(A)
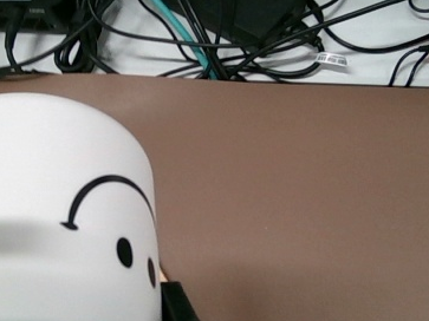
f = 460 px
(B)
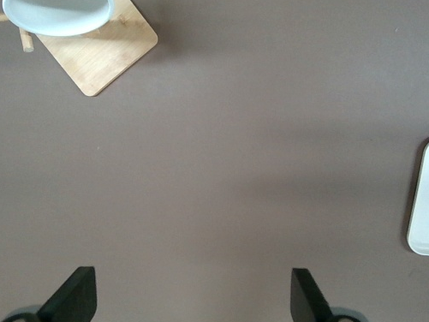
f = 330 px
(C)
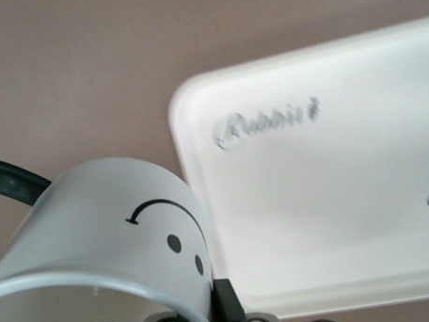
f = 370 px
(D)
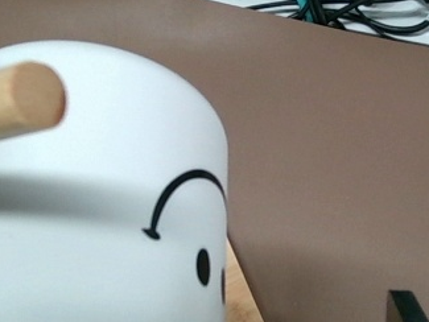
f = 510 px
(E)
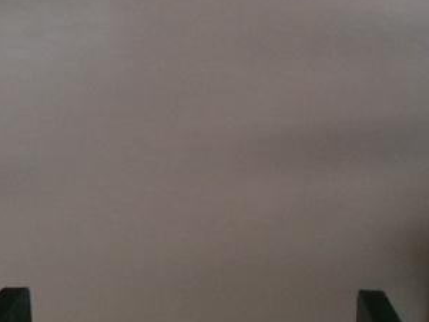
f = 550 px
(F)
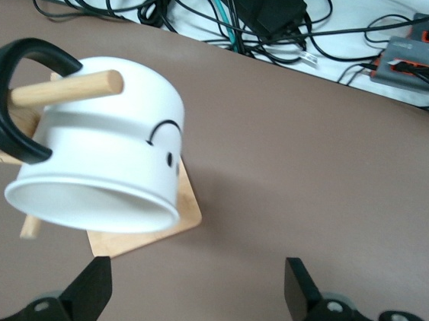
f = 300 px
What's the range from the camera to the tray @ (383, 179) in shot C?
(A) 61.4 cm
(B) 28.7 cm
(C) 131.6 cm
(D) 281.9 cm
B
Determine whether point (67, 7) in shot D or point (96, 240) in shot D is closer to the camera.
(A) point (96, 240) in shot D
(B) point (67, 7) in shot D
A
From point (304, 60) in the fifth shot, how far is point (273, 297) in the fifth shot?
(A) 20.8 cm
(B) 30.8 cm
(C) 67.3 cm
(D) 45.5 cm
A
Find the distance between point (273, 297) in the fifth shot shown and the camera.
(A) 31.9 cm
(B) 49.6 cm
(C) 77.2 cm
B
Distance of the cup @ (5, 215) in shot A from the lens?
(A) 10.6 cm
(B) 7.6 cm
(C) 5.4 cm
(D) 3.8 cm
A
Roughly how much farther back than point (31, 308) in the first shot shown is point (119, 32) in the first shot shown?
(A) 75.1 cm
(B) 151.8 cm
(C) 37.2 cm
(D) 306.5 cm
C
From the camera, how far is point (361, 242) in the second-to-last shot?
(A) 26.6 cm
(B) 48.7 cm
B
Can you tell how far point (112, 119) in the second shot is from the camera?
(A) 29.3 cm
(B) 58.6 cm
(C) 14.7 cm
B
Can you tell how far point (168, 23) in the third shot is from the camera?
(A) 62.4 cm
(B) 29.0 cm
B
